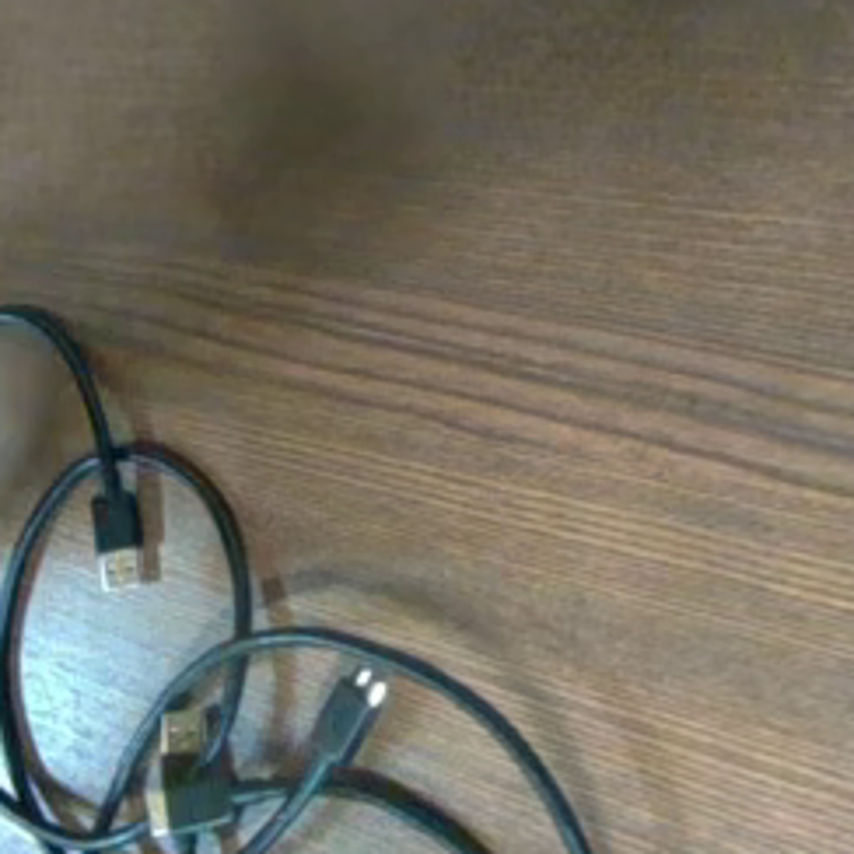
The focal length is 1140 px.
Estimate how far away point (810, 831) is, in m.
0.279
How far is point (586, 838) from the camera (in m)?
0.303
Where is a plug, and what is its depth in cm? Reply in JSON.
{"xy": [190, 792], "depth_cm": 34.9}
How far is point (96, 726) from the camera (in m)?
0.386
